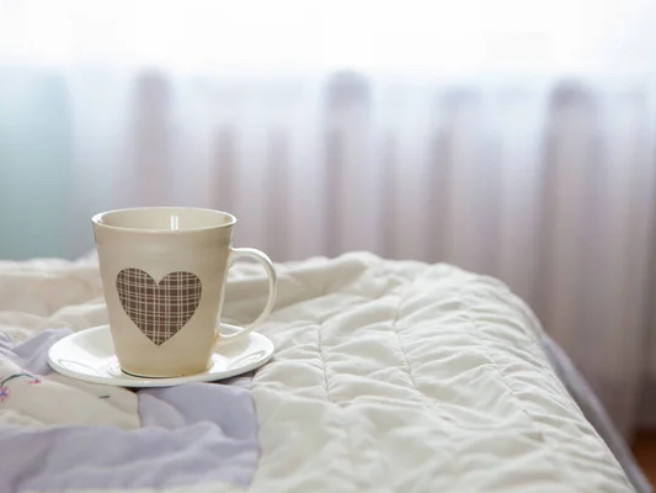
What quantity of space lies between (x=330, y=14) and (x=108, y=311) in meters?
1.17

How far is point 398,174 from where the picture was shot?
190 cm

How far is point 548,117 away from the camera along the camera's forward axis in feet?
6.18

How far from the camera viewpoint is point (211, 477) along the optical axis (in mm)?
582

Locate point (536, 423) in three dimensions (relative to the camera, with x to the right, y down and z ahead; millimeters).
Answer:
(137, 117, 644)

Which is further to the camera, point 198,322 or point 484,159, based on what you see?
point 484,159

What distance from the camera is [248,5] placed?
1811 mm

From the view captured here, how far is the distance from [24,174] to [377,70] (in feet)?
2.32

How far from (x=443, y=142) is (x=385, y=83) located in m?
0.16

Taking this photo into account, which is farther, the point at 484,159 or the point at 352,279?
the point at 484,159

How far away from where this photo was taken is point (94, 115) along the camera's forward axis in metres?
1.84

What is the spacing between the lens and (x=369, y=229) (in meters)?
1.91

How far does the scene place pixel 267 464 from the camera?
61 centimetres

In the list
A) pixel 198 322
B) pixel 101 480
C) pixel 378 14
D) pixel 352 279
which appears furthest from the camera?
pixel 378 14

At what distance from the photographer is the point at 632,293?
1.94m

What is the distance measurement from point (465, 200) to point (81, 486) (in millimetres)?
1418

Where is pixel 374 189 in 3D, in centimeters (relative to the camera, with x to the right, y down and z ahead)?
(9, -11, 190)

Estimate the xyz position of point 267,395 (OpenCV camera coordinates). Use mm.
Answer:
(-43, 105, 692)

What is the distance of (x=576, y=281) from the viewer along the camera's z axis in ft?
6.40

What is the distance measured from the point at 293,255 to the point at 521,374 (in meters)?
1.20

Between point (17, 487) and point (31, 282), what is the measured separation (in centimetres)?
45

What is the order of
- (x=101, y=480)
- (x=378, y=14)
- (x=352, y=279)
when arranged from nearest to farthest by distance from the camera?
(x=101, y=480) → (x=352, y=279) → (x=378, y=14)

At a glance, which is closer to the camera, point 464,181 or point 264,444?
point 264,444
